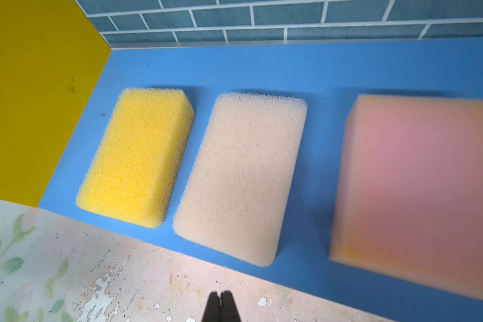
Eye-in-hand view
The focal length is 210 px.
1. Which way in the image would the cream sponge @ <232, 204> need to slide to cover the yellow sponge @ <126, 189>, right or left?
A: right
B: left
B
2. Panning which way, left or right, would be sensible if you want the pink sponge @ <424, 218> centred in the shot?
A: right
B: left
A
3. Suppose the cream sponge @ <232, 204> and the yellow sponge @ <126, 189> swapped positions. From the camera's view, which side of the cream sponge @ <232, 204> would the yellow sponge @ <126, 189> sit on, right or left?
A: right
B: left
A
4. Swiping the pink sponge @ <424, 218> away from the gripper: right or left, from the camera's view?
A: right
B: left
A
